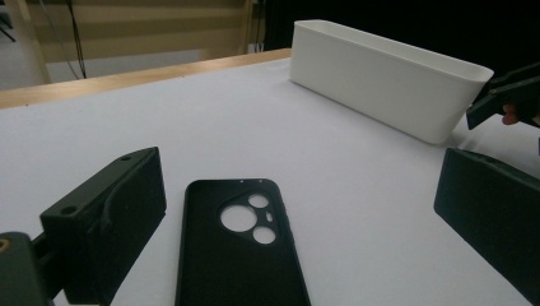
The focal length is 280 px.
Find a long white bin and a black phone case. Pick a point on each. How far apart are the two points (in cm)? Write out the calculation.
Long white bin: at (408, 86), depth ≈ 35.3 cm
Black phone case: at (237, 270), depth ≈ 18.6 cm
Difference in the image plane ≈ 25.9 cm
Depth difference = 35.3 − 18.6 = 16.7 cm
Distance = √(difference in the image plane² + depth difference²) = √(25.9² + 16.7²) = 30.8 cm
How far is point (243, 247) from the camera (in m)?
0.201
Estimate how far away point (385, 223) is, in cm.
24.2
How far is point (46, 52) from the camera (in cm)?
118.8
